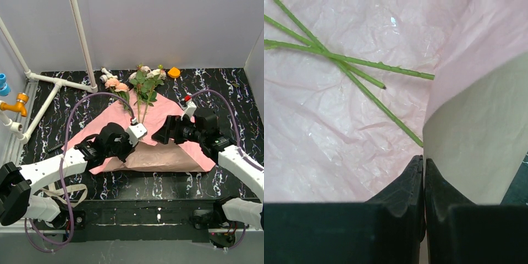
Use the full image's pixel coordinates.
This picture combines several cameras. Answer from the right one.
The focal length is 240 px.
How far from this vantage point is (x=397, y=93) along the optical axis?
248 millimetres

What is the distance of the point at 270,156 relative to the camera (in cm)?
26.7

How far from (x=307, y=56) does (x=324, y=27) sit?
36 millimetres

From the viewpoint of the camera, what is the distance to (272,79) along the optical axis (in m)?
0.271

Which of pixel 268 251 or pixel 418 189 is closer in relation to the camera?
pixel 268 251

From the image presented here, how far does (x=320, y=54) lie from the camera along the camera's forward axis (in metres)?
0.250

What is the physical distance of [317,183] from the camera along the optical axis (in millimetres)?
256

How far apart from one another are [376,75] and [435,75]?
0.062 meters

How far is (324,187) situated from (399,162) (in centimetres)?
8.2

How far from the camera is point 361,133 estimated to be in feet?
0.826

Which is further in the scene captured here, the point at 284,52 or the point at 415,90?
the point at 284,52

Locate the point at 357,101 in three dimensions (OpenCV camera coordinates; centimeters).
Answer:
(-3.9, -3.1, 25.5)

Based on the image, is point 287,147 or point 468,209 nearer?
point 468,209

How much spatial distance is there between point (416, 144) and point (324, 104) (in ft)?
0.346

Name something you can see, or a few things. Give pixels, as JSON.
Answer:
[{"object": "tan underside", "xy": [495, 126]}]

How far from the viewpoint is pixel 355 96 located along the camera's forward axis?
25.5 centimetres

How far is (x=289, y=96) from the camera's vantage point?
0.877 feet

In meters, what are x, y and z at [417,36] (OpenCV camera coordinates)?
(0.022, -0.099, 0.245)
